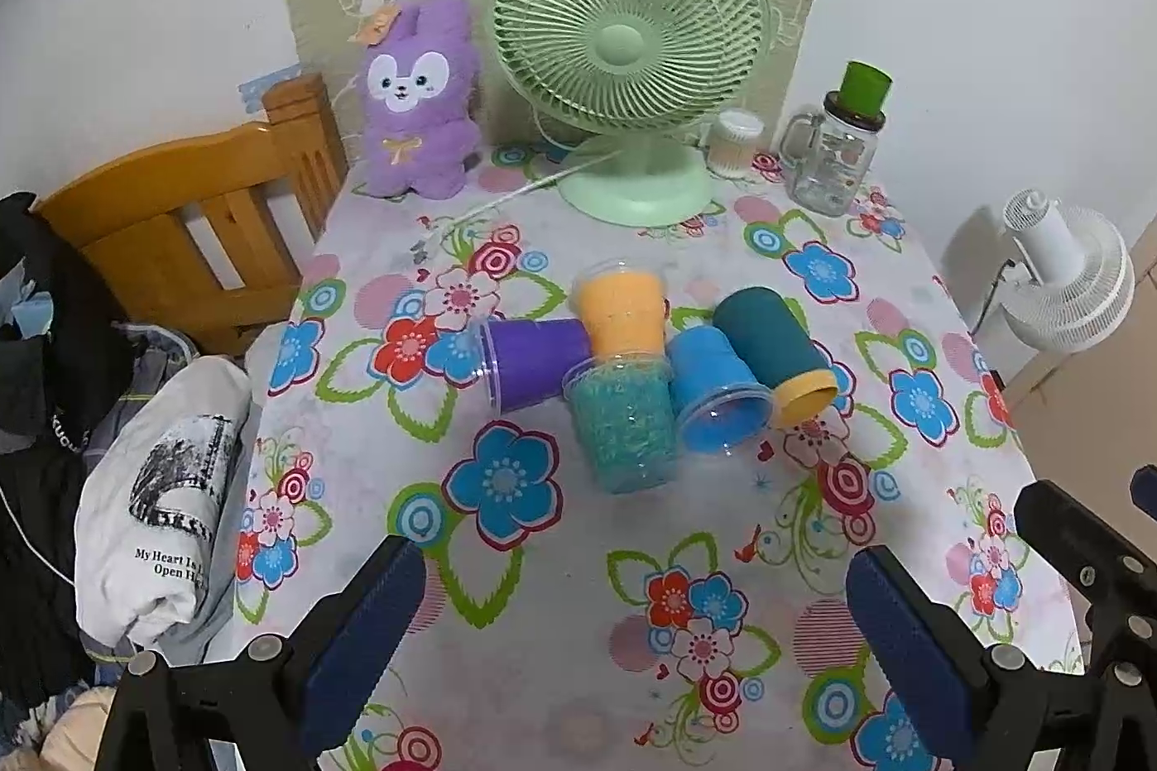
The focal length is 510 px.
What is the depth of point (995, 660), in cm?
6.2
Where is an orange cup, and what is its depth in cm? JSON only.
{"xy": [616, 298], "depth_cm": 36.9}
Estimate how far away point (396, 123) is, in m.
0.426
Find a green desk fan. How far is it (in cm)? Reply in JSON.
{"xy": [629, 17], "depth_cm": 28.2}
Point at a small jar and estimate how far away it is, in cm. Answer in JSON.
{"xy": [735, 133], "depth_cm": 52.3}
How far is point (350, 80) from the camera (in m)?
0.446
